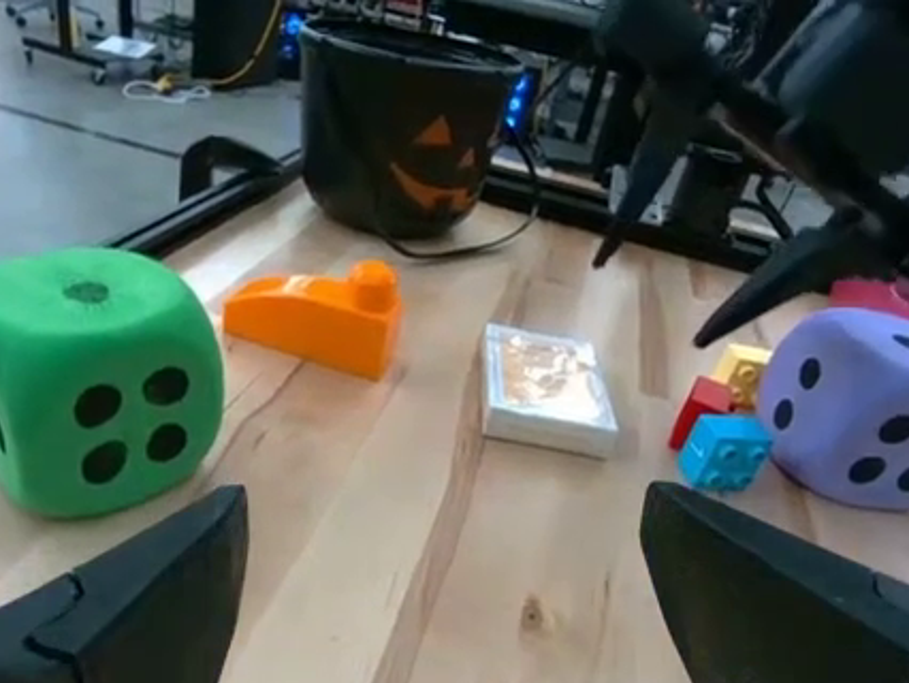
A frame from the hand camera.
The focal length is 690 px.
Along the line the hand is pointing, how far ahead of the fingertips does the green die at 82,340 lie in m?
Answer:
~0.121 metres
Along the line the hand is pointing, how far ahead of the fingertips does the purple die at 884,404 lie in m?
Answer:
~0.203 metres
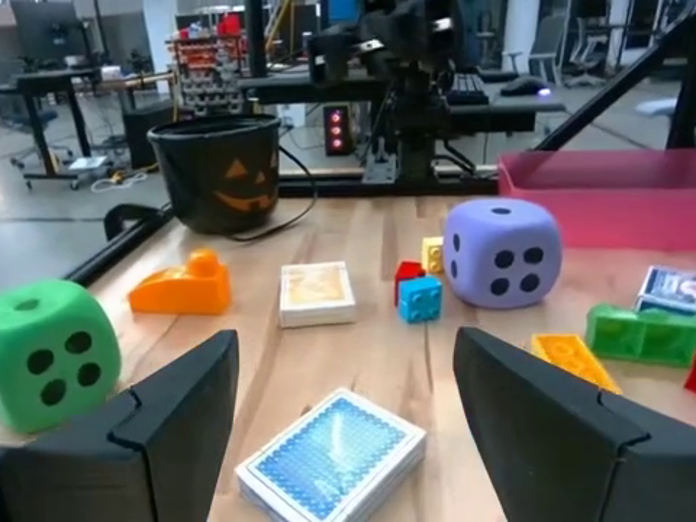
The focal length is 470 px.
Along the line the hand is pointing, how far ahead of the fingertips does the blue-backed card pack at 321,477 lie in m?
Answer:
~0.094 metres
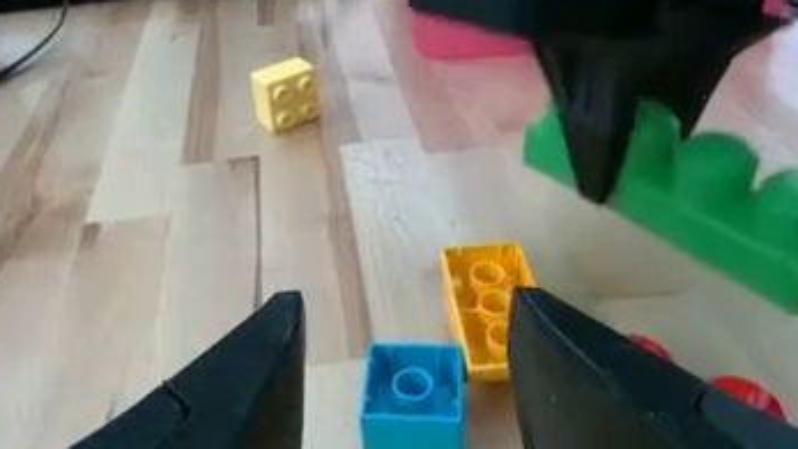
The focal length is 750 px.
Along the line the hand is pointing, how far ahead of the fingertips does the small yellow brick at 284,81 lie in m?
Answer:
~0.314 metres
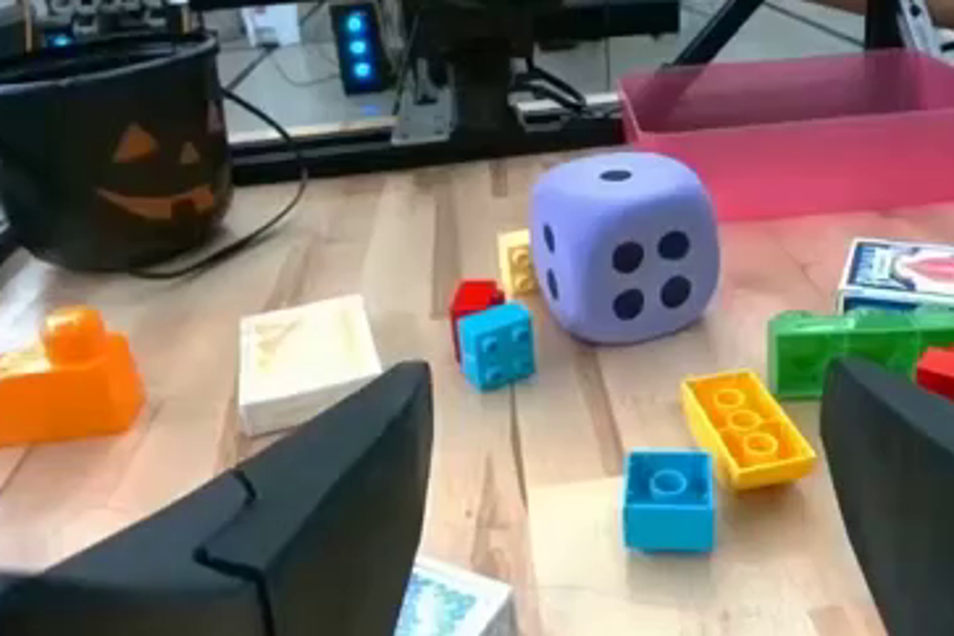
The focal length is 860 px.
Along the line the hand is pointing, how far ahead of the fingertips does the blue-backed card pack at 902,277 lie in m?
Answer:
~0.308 metres
